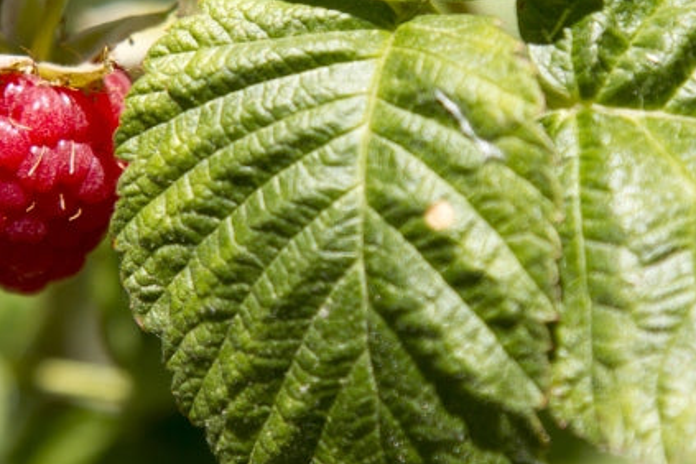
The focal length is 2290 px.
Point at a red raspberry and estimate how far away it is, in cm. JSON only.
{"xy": [25, 173], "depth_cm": 19.8}
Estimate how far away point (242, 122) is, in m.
0.180
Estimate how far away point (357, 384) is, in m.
0.173
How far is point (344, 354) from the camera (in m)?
0.173
